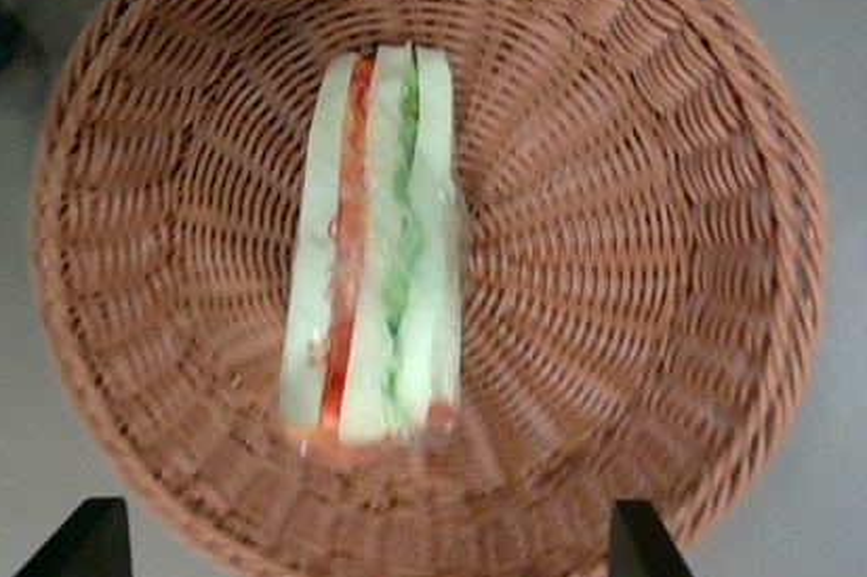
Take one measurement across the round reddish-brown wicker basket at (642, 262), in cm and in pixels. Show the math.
Physical span ≈ 28.7 cm
Edges: (100, 442), (752, 32)
Span in pixels = √((752 - 100)² + (442 - 32)²) = 770 px
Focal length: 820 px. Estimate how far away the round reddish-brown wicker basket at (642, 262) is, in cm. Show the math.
Distance = focal length × physical span / span in pixels = 820 × 28.7 / 770 = 30.6 cm
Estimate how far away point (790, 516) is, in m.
0.35
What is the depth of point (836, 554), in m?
0.35
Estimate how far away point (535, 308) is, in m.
0.34
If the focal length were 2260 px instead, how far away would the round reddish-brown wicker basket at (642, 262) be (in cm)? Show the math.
Distance = focal length × physical span / span in pixels = 2260 × 28.7 / 770 = 84.2 cm
